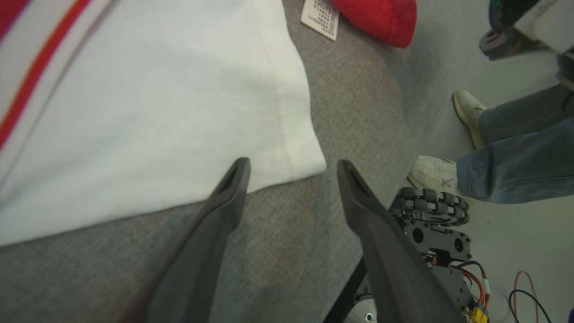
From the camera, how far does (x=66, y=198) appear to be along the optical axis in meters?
0.08

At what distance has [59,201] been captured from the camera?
2.98 inches

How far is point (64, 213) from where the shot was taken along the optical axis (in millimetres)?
76
